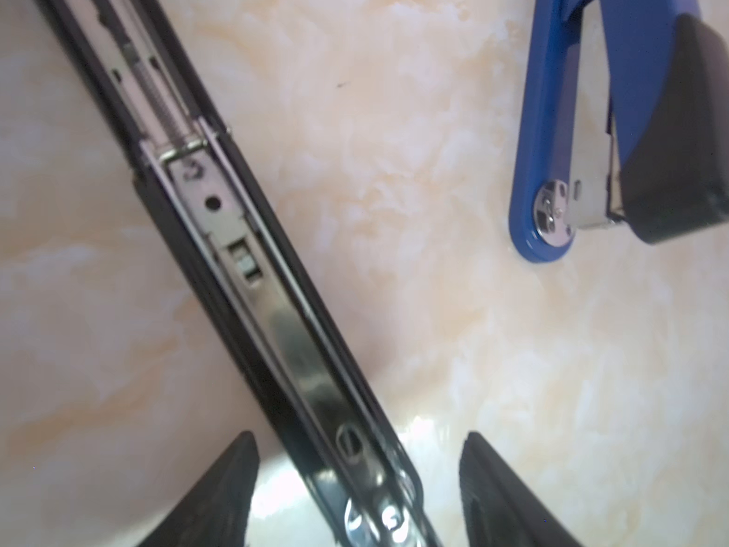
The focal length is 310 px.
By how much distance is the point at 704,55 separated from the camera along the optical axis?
98mm

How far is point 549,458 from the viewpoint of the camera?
16.1cm

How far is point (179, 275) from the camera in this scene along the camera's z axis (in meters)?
0.10

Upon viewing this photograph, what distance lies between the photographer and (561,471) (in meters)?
0.16

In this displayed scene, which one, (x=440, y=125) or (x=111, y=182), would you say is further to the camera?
(x=440, y=125)

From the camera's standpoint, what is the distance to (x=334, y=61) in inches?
4.61

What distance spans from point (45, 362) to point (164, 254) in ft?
0.13

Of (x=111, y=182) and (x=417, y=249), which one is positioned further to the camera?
(x=417, y=249)

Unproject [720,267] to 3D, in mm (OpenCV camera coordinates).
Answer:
(243, -4, 220)

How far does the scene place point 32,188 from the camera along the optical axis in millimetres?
84

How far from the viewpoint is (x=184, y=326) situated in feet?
0.33

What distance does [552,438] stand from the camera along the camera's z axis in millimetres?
161

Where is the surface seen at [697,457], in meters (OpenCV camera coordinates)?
(0.217, 0.112, 0.210)

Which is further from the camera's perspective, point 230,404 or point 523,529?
point 230,404

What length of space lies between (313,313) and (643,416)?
0.22m

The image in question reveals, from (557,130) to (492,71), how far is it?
0.04 m

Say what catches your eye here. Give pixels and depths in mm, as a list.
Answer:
- stapler (260, 291): 84 mm

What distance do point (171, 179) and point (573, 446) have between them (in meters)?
0.21
